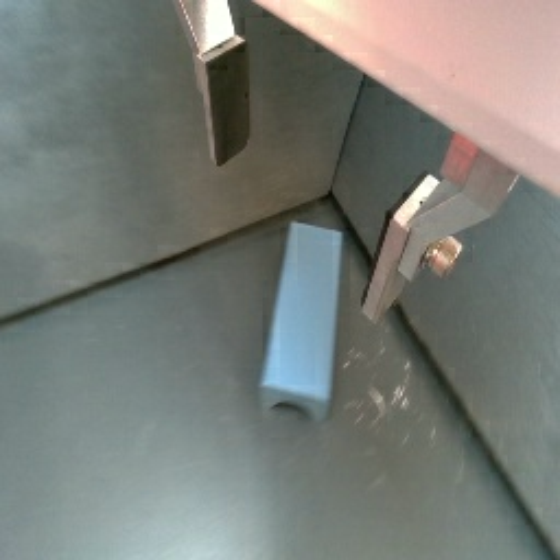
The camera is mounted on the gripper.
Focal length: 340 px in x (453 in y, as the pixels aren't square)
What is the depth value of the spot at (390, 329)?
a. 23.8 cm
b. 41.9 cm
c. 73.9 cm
a
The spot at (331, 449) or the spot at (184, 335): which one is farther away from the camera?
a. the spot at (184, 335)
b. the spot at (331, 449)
a
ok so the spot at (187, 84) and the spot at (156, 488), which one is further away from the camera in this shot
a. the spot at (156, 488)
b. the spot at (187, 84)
b
